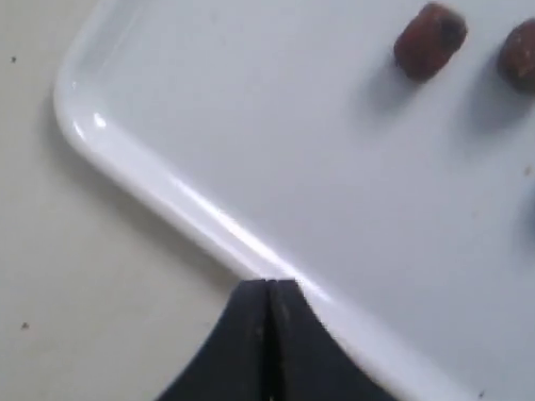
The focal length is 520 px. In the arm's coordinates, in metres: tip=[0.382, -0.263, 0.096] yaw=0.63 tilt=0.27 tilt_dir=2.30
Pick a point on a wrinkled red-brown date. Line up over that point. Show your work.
Wrinkled red-brown date: pixel (435, 35)
Where the gripper would land: (269, 229)
Offset right in the picture: about 0.062 m
Offset up in the picture: about 0.080 m
Picture right, in the arm's axes = (cos(yaw), sin(yaw)) = (cos(0.63), sin(0.63)) = (0.808, 0.589)
Picture up, in the arm's axes = (-sin(yaw), cos(yaw)) = (-0.589, 0.808)
Move = offset right * picture right + offset up * picture up = 0.062 * (0.808, 0.589) + 0.080 * (-0.589, 0.808) = (0.003, 0.101) m
Target = tip + move = (0.382, -0.263) + (0.003, 0.101) = (0.385, -0.162) m
Length of the move = sqrt(0.003^2 + 0.101^2) = 0.101 m
Lined up to begin with (within 0.02 m)? 0.101 >= 0.02, so no
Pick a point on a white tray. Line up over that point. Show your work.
White tray: pixel (231, 86)
Where the gripper would land: (269, 229)
Offset right in the picture: about -0.016 m
Offset up in the picture: about 0.063 m
Picture right, in the arm's axes = (cos(yaw), sin(yaw)) = (cos(0.63), sin(0.63)) = (0.808, 0.589)
Picture up, in the arm's axes = (-sin(yaw), cos(yaw)) = (-0.589, 0.808)
Move = offset right * picture right + offset up * picture up = -0.016 * (0.808, 0.589) + 0.063 * (-0.589, 0.808) = (-0.050, 0.041) m
Target = tip + move = (0.382, -0.263) + (-0.050, 0.041) = (0.332, -0.222) m
Length of the move = sqrt((-0.050)^2 + 0.041^2) = 0.065 m
Lined up to begin with (within 0.02 m)? 0.065 >= 0.02, so no
